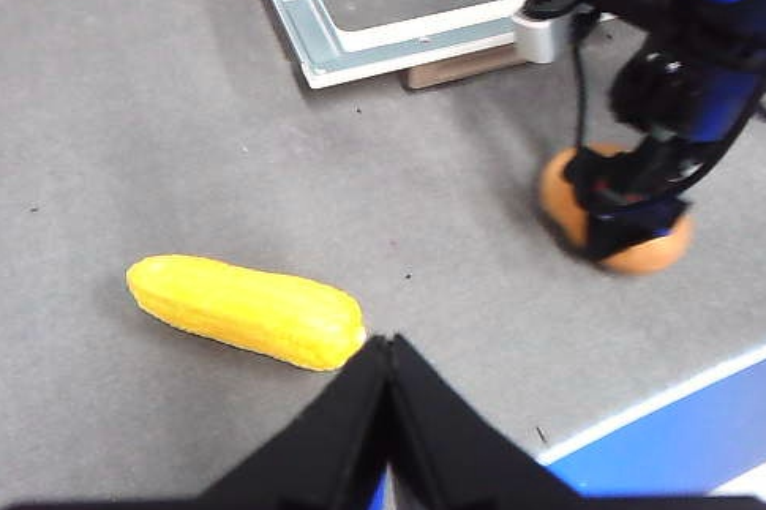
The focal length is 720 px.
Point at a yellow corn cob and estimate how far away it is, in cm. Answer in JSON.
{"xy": [296, 319], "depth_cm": 36.6}
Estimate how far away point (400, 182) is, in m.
0.471
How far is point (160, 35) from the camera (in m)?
0.531
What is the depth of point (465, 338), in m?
0.412
